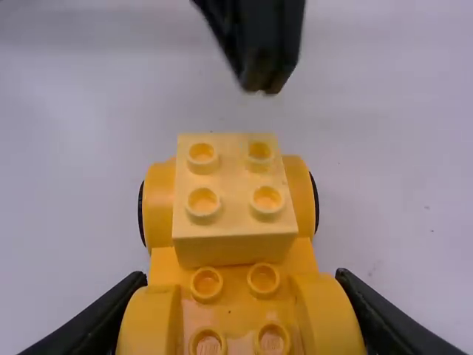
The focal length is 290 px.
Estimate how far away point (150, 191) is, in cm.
9.4
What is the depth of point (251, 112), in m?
0.173
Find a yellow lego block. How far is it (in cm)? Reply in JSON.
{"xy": [233, 216], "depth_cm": 7.9}
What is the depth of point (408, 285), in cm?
10.3
